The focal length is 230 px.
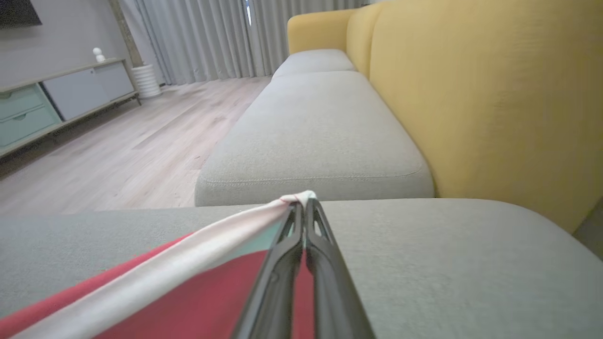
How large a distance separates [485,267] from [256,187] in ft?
1.36

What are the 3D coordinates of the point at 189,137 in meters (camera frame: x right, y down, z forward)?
(-0.815, -0.367, 1.676)

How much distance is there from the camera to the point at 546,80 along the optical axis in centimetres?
31.7

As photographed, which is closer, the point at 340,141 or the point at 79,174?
the point at 340,141

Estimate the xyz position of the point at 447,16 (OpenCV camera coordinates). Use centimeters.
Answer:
(31.7, -37.3, 48.7)

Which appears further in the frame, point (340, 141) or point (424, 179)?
point (340, 141)

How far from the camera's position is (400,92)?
0.78m

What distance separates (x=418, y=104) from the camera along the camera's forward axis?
62.8 cm

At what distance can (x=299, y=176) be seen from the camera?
0.51m

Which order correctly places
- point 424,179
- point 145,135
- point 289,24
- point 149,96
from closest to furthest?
point 424,179 → point 145,135 → point 289,24 → point 149,96

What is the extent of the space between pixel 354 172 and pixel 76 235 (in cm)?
50.1

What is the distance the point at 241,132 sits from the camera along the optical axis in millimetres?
684

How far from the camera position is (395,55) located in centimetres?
84.3

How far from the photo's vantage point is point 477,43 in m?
0.39

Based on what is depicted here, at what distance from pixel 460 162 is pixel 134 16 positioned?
13.239ft

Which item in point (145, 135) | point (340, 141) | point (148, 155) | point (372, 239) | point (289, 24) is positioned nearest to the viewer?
point (372, 239)

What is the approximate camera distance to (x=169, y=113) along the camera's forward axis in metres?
2.23

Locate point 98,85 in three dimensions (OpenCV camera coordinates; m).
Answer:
(-1.895, -0.957, 2.095)

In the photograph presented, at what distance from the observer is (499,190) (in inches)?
16.72

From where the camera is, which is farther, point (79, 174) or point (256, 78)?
point (256, 78)

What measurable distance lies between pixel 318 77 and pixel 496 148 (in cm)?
95.9

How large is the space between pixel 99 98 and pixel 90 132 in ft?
1.16

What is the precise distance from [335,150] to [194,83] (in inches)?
142.94
